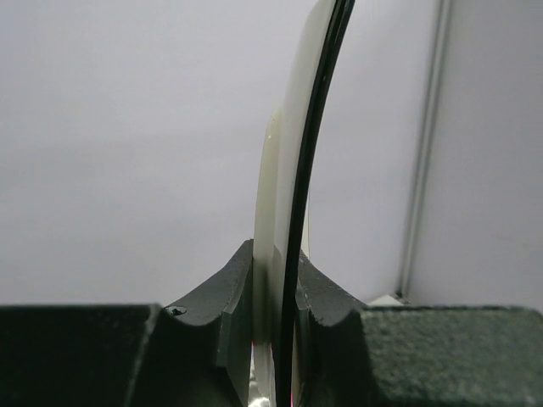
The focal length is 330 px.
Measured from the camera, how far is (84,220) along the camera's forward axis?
549 millimetres

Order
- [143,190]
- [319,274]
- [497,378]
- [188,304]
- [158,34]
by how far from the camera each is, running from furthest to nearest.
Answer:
[143,190] > [158,34] > [319,274] > [188,304] > [497,378]

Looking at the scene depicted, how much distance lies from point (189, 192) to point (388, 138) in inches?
20.04

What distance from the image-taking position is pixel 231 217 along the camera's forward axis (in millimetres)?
682

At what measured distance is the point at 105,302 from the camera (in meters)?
0.607

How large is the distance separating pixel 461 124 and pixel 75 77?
80.8 cm

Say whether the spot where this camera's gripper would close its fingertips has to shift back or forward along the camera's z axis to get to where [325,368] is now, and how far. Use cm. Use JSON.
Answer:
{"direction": "back", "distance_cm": 9.8}

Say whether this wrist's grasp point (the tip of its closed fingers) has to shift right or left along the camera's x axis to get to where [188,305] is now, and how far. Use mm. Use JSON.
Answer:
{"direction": "left", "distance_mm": 18}

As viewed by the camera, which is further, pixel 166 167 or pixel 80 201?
pixel 166 167

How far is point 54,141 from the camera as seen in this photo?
1.618ft

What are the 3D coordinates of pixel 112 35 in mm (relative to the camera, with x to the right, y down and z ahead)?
(-235, -254, 482)

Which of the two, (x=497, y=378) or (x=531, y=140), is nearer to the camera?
(x=497, y=378)

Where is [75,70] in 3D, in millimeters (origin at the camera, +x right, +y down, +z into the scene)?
(-285, -199, 476)

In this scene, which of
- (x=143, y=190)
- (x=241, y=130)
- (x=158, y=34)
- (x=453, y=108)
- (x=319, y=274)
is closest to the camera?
(x=319, y=274)

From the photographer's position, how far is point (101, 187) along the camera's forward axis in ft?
1.790

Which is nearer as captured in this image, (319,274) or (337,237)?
(319,274)

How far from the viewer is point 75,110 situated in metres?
0.493

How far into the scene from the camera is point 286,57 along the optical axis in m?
0.625

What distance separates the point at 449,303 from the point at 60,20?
1.053 meters

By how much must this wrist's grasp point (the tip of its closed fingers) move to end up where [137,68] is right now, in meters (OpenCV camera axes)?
(-0.209, -0.236, 0.364)

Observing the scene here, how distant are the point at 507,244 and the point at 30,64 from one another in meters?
0.963

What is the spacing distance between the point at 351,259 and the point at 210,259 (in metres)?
0.408

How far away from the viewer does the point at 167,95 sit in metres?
0.548

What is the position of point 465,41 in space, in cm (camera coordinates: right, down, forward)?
(43.7, -38.2, 74.9)

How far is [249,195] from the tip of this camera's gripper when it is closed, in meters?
0.541

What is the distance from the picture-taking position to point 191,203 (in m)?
0.632

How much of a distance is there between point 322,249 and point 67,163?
0.581 meters
